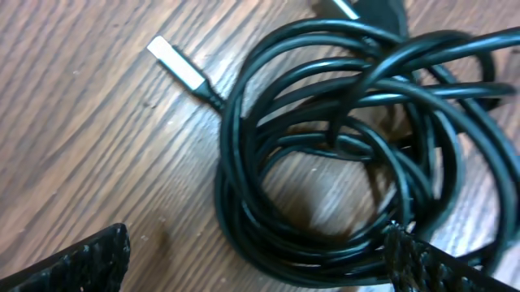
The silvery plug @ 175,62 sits 8.5 centimetres from the gripper's fingertips.
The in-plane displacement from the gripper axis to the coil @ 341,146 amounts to 3.7 centimetres right and 2.0 centimetres up.
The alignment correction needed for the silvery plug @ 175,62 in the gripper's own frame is 3.8 centimetres left and 5.3 centimetres up.
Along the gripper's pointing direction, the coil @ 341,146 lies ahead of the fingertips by 3.5 centimetres.
